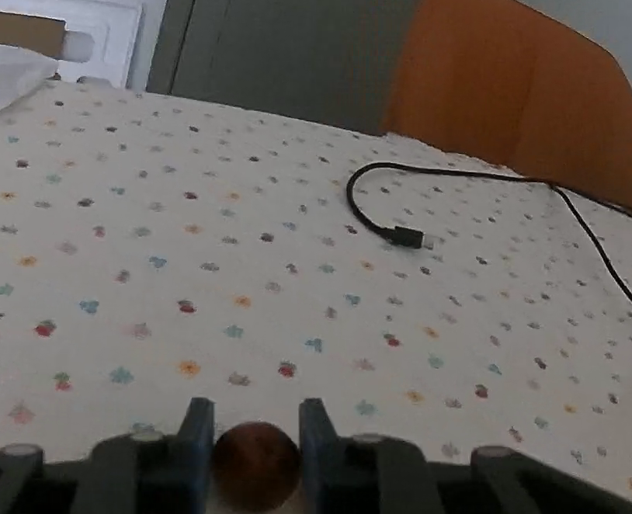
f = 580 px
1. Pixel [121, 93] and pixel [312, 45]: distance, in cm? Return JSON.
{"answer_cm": 133}
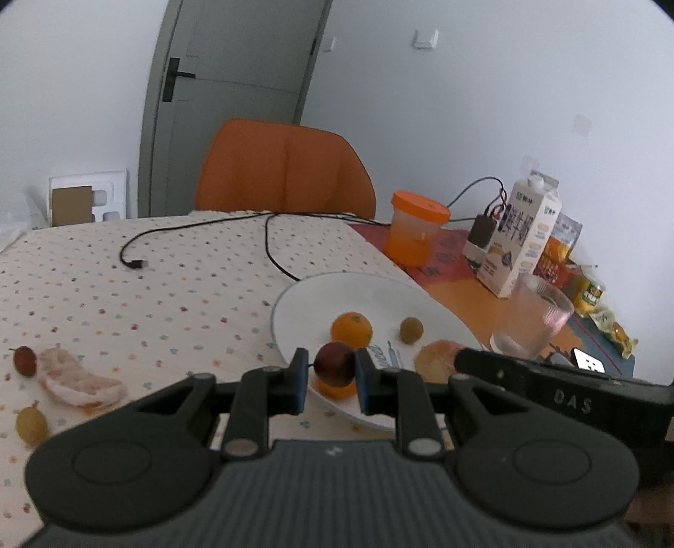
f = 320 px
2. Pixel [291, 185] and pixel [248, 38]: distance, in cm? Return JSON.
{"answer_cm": 114}
